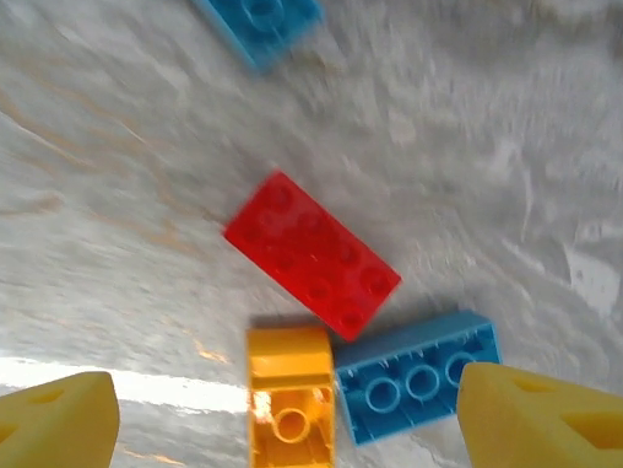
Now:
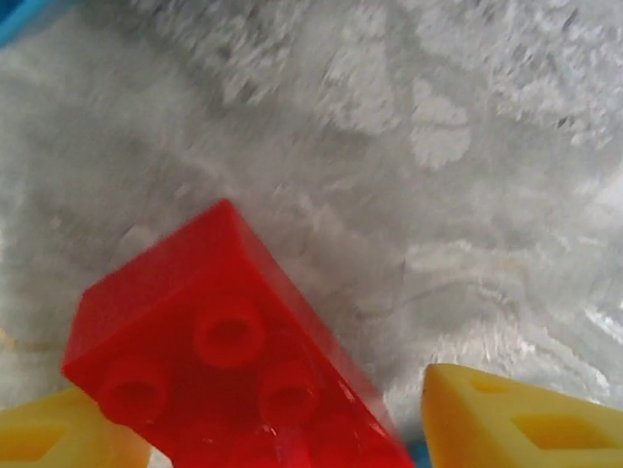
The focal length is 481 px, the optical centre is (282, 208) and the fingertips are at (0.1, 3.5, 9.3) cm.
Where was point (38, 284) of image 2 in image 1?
[228, 186]
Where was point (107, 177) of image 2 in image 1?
[263, 137]
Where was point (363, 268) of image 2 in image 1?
[372, 195]
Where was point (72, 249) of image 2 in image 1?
[243, 169]
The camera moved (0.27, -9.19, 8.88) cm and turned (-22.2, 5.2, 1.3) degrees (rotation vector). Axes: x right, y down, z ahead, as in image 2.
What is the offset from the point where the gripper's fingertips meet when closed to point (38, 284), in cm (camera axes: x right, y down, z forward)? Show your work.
Match in image 1: (228, 186)
Lens distortion: small
Without the rotation = (228, 186) rotated by (22.2, -5.2, -1.3) degrees = (172, -15)
Parallax in y = -15 - 284 = -299 px
Pixels from centre = -15 - 208 = -223 px
Depth = (focal length × move down - pixels from centre × move ahead) / parallax = (481 × (-9.19) - (-223) × 8.88) / (-299) = (-4420.39 - (-1980.24)) / (-299) = -2440.15 / (-299) = 8.2 cm
Right of the camera = (x - centre x) × depth / focal length = (38 - 282) × 8.2 / 481 = -4.2 cm
Down from the camera = (y - centre y) × depth / focal length = (284 - 208) × 8.2 / 481 = 1.3 cm
Offset = (right, down, depth) - fingertips = (-4.2, 1.3, 8.2) - (0.1, 3.5, 9.3) = (-4.3, -2.2, -1.1) cm
Between the fingers? no
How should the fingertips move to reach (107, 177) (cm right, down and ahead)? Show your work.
Match in image 1: (263, 137)
Lens distortion: small
Without the rotation = (263, 137) rotated by (22.2, -5.2, -1.3) degrees = (208, -77)
Parallax in y = -77 - 177 = -254 px
Pixels from centre = -77 - 208 = -285 px
Depth = (focal length × move down - pixels from centre × move ahead) / parallax = (481 × (-9.19) - (-285) × 8.88) / (-254) = (-4420.39 - (-2530.8)) / (-254) = -1889.59 / (-254) = 7.4 cm
Right of the camera = (x - centre x) × depth / focal length = (107 - 282) × 7.4 / 481 = -2.7 cm
Down from the camera = (y - centre y) × depth / focal length = (177 - 208) × 7.4 / 481 = -0.5 cm
Offset = (right, down, depth) - fingertips = (-2.7, -0.5, 7.4) - (0.1, 3.5, 9.3) = (-2.8, -4.0, -1.9) cm
Between the fingers? no
